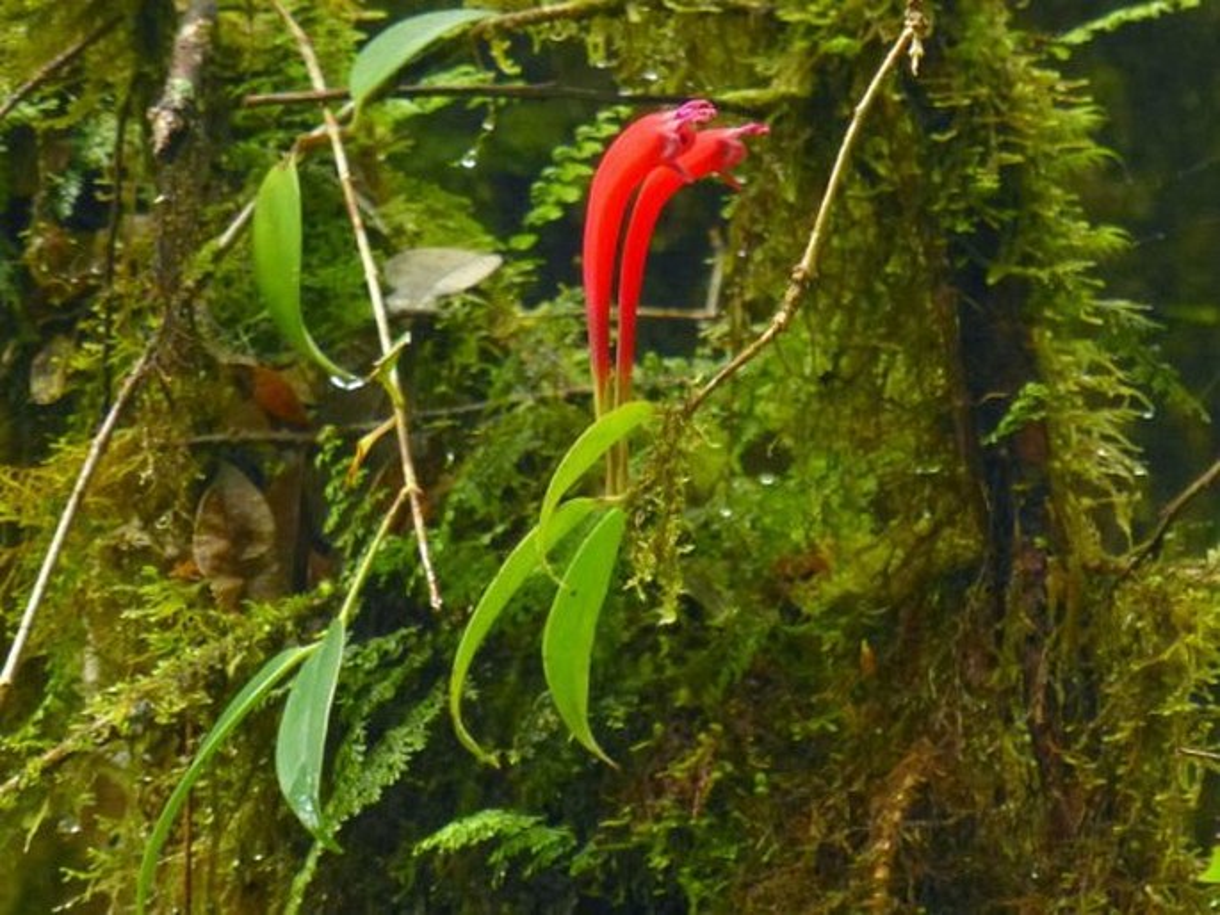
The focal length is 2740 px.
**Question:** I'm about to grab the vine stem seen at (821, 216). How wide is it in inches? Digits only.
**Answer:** 0.1

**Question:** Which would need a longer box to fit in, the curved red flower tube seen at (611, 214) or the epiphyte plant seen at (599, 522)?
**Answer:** epiphyte plant

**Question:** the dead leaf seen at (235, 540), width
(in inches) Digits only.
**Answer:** 0.9

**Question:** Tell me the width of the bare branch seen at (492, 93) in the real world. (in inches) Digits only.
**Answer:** 0.1

